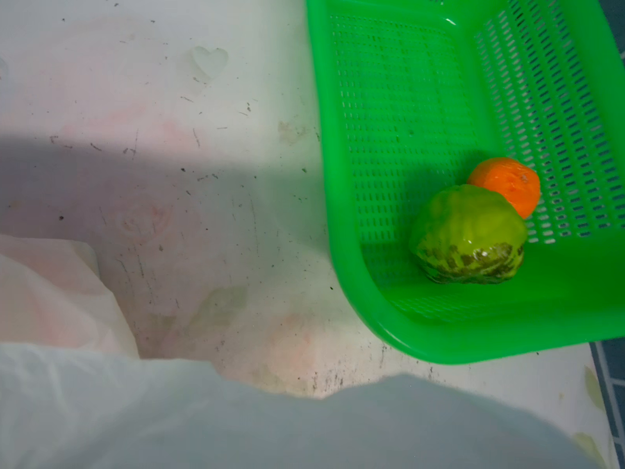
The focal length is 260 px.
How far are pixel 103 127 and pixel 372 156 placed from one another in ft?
0.798

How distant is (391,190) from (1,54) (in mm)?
355

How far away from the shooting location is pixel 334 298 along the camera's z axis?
22.9 centimetres

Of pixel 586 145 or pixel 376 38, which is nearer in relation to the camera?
pixel 586 145

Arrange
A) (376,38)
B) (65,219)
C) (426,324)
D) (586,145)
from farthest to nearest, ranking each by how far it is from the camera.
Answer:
(376,38), (586,145), (65,219), (426,324)

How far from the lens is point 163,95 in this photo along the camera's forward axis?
0.771 ft

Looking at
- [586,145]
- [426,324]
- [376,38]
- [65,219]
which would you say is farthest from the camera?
[376,38]

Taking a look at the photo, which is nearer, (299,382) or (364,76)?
(299,382)

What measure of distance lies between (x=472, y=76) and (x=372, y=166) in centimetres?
18.2

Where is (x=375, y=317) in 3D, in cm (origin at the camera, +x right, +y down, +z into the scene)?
(3.2, 4.1, 13.7)

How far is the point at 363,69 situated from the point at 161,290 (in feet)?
0.934

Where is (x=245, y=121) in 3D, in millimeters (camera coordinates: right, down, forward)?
(-64, -99, 249)

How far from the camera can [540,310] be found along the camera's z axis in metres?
0.190

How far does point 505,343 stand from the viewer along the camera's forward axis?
153 millimetres

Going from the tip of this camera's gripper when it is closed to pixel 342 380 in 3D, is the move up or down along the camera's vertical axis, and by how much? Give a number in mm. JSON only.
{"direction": "down", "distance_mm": 58}

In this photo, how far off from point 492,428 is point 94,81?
451 millimetres

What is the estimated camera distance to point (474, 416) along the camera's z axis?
236 millimetres

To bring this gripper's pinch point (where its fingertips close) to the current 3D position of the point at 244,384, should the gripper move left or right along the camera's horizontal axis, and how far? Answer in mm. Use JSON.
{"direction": "left", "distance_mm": 45}

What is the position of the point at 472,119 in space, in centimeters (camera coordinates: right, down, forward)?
(18.0, -12.2, 31.7)

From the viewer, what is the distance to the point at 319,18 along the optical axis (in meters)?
0.169

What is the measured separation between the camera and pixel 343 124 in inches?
6.27

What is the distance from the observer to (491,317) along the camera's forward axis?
0.569ft

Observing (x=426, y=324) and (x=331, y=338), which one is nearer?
(x=426, y=324)

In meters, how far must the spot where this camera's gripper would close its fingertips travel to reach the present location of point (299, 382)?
0.126

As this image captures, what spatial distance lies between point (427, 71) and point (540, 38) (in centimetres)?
9.9

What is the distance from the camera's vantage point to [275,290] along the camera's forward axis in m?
0.217

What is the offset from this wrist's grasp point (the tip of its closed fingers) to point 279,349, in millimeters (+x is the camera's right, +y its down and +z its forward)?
(-20, 32, 115)
